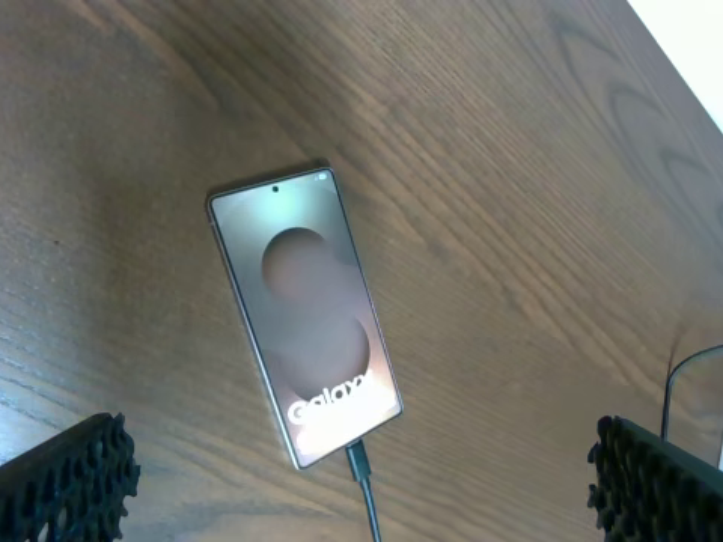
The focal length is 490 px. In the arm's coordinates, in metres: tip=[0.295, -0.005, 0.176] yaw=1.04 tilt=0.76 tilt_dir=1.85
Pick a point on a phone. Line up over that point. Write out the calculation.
Phone: at (279, 220)
Going straight down, the gripper lands at: (169, 356)
Offset right in the picture ≈ 0.054 m
Offset up in the picture ≈ 0.074 m
Picture right, in the arm's axes = (cos(yaw), sin(yaw)) = (cos(1.04), sin(1.04)) = (0.506, 0.862)
Picture up, in the arm's axes = (-sin(yaw), cos(yaw)) = (-0.862, 0.506)
Move = offset right · picture right + offset up · picture up = 0.054 · (0.506, 0.862) + 0.074 · (-0.862, 0.506) = (-0.036, 0.084) m
Target = tip + move = (0.295, -0.005) + (-0.036, 0.084) = (0.259, 0.079) m
Length of the move = √((-0.036)² + 0.084²) = 0.091 m
Lined up already (within 0.02 m)? 0.091 ≥ 0.02, so no
